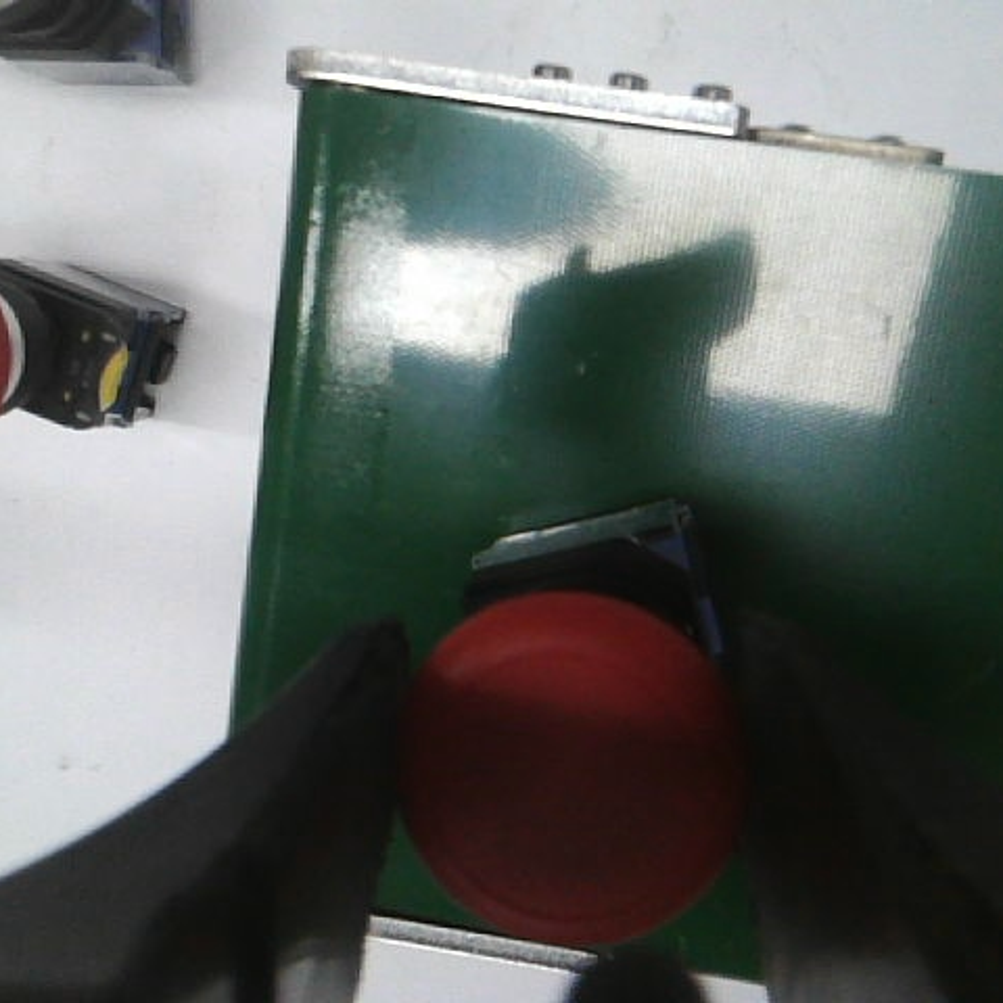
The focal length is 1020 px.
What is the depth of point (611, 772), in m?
0.113
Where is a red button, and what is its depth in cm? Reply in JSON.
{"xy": [575, 757], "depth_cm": 11.3}
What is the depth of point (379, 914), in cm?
19.5
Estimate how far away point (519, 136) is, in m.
0.177
